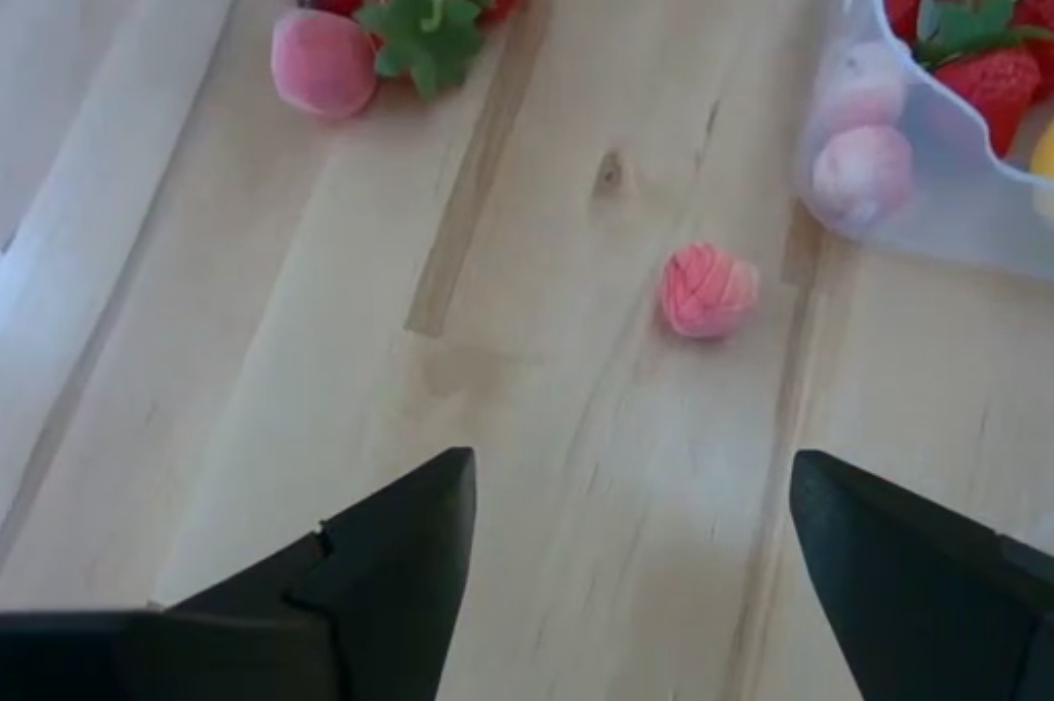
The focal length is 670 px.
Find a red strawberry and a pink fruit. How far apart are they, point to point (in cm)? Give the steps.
Red strawberry: pixel (991, 78), depth ≈ 18.8 cm
Pink fruit: pixel (320, 58), depth ≈ 20.0 cm
Offset in the image plane ≈ 19.7 cm
Depth offset = 20.0 - 18.8 = 1.2 cm
Total distance = √(offset in the image plane² + depth offset²) = √(19.7² + 1.2²) = 19.7 cm
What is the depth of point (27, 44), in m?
0.228
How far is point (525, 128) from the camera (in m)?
0.220
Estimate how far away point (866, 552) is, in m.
0.084
